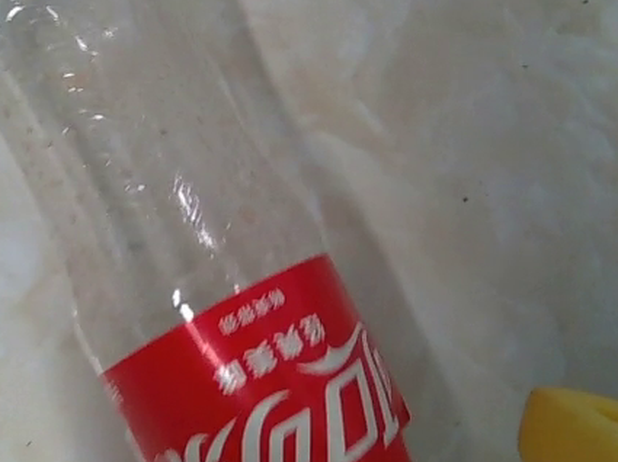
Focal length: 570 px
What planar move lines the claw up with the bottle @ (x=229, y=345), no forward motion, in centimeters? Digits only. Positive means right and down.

-0.3, -0.3

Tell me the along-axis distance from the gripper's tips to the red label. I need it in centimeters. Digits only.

0.7

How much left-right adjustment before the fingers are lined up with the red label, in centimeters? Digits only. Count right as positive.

0.4

